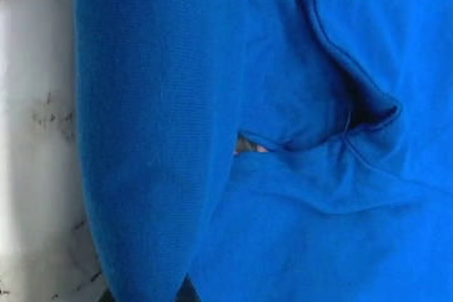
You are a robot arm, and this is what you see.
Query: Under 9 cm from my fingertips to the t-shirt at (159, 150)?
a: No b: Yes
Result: b
